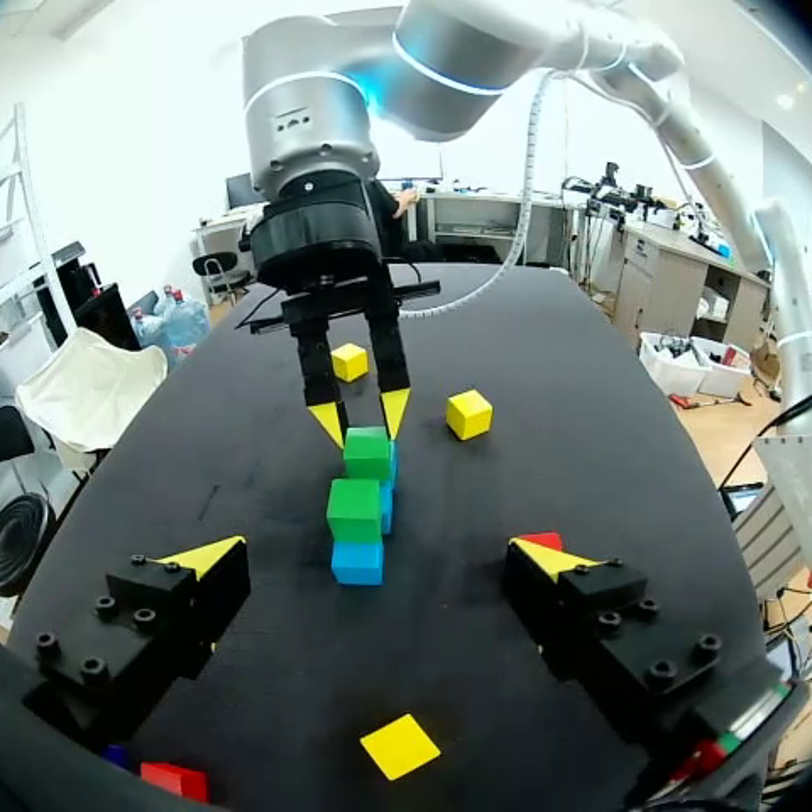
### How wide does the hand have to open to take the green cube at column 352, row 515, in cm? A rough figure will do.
Approx. 3 cm

